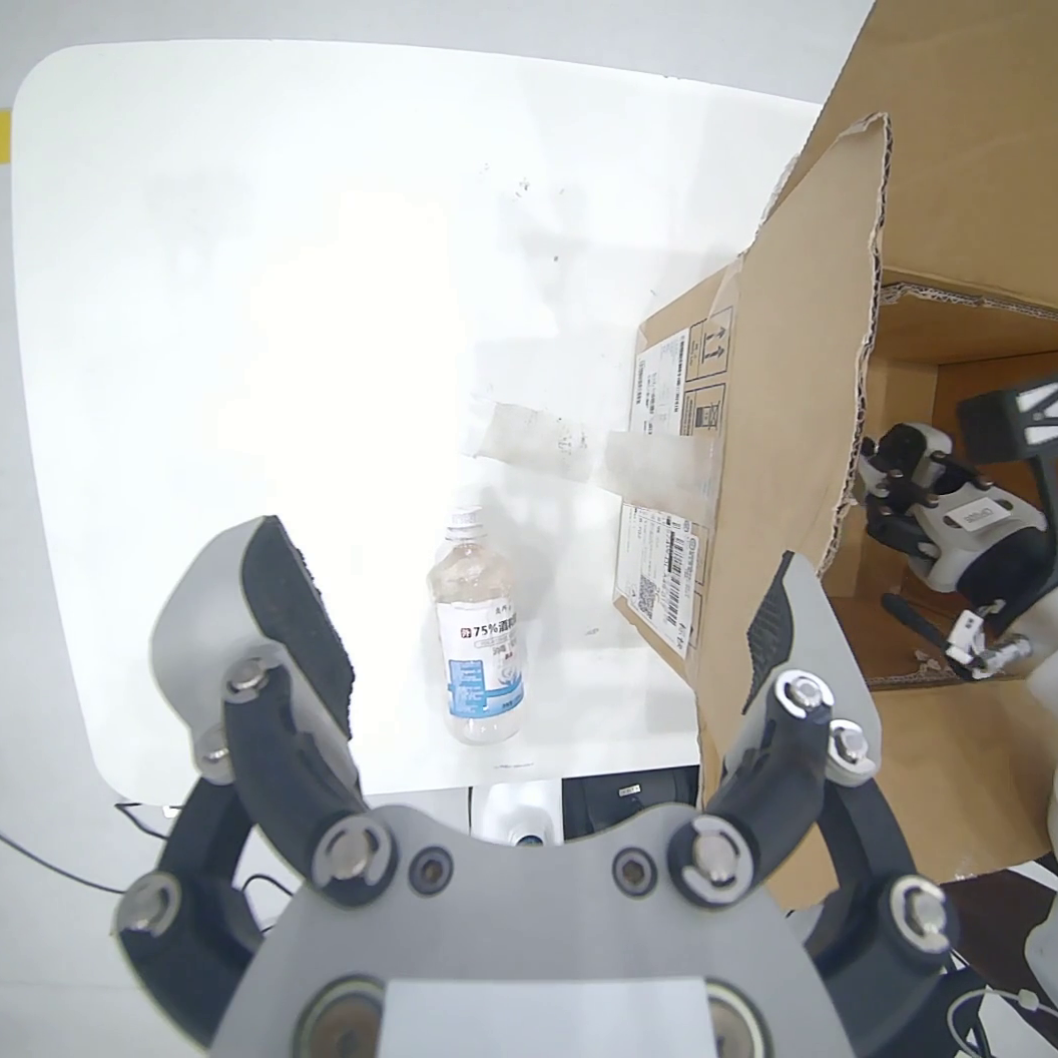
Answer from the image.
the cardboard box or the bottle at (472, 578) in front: the cardboard box
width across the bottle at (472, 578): 5.7 centimeters
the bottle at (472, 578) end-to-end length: 18.2 centimeters
